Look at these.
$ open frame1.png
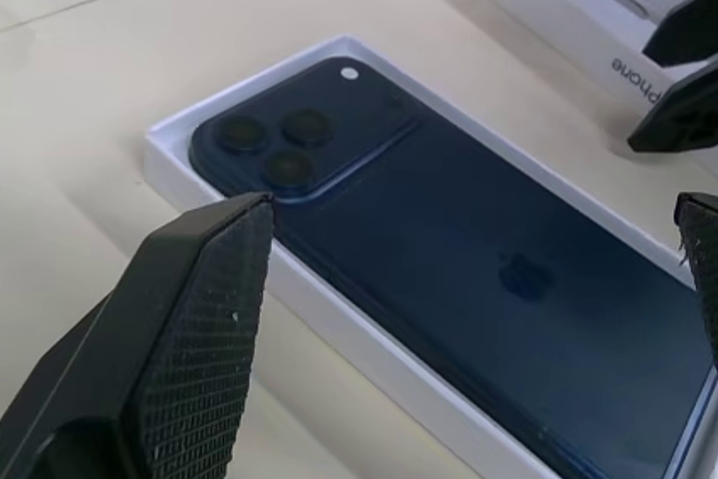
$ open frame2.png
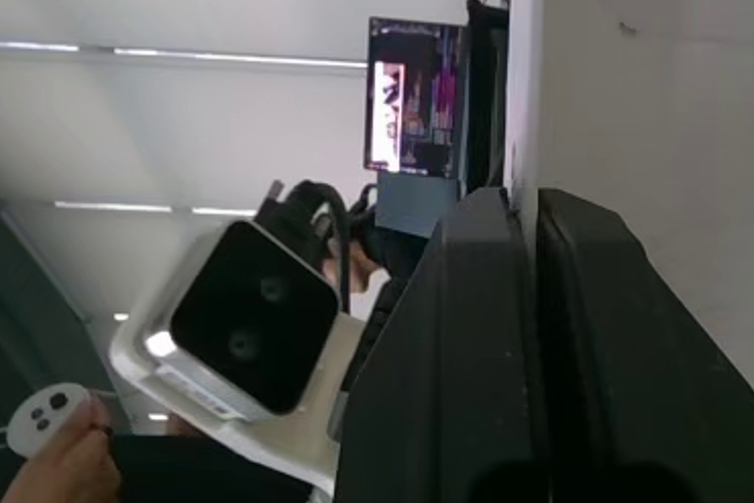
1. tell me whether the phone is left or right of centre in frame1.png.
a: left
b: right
b: right
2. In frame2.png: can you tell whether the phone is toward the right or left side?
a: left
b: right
a: left
